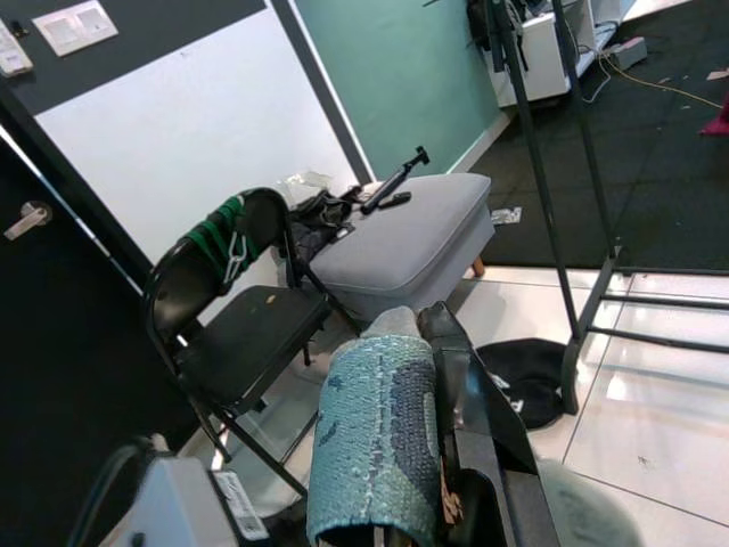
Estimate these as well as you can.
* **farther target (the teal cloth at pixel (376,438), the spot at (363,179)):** the spot at (363,179)
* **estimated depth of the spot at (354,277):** 119.6 centimeters
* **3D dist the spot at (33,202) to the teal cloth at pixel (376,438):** 136.1 centimeters
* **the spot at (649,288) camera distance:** 115.1 centimeters
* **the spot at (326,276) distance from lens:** 126.6 centimeters
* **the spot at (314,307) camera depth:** 110.2 centimeters
